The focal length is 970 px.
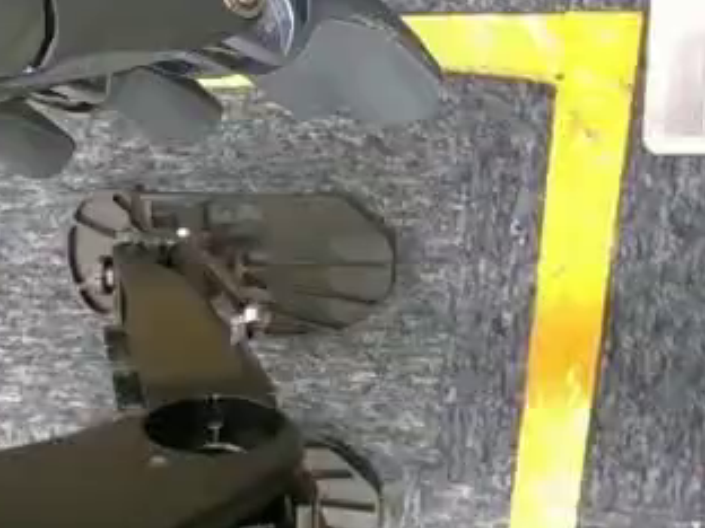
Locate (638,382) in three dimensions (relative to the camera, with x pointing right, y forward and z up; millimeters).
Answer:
(177, 651, -77)

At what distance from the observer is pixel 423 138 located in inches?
25.05

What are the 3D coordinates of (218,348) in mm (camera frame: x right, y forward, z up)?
(-57, 399, -35)

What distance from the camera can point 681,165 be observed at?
615mm

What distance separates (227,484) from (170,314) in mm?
183

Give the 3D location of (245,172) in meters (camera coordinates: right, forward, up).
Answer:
(-0.075, 0.658, 0.061)

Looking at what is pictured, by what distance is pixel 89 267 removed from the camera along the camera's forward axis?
684 millimetres

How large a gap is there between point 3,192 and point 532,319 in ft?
1.28

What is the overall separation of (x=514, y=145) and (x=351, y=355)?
175 millimetres

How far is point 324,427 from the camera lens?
696 millimetres

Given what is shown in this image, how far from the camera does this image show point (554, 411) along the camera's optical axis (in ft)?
2.18

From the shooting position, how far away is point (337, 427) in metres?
0.69

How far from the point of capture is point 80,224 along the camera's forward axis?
684 millimetres

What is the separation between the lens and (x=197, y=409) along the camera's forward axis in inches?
12.98

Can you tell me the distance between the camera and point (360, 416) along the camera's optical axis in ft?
2.26
